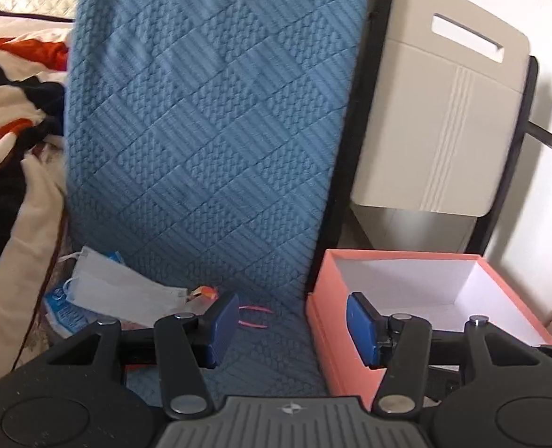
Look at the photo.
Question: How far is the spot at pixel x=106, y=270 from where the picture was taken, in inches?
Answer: 17.2 in

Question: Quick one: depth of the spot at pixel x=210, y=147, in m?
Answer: 0.424 m

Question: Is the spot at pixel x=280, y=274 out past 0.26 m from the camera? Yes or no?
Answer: yes

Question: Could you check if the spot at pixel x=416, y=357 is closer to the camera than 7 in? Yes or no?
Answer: yes

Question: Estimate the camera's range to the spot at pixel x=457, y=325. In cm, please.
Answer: 55.6 cm

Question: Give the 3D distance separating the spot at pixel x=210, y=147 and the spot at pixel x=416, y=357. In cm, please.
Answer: 38.7 cm

